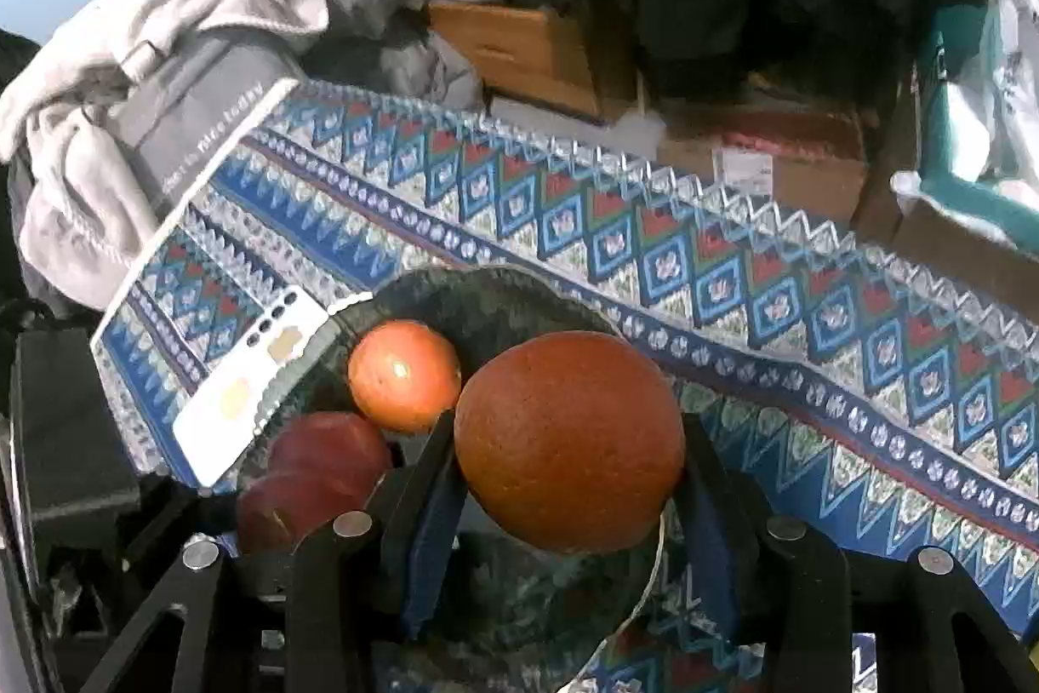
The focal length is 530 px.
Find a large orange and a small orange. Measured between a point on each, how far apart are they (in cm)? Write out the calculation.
Large orange: pixel (569, 438), depth ≈ 8.6 cm
Small orange: pixel (403, 369), depth ≈ 26.6 cm
Offset across the image ≈ 8.8 cm
Depth offset = 26.6 − 8.6 = 18.0 cm
Straight-line distance = √(offset across the image² + depth offset²) = √(8.8² + 18.0²) = 20.0 cm
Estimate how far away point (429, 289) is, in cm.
30.6
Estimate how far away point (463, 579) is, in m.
0.248
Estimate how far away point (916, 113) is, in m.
0.378
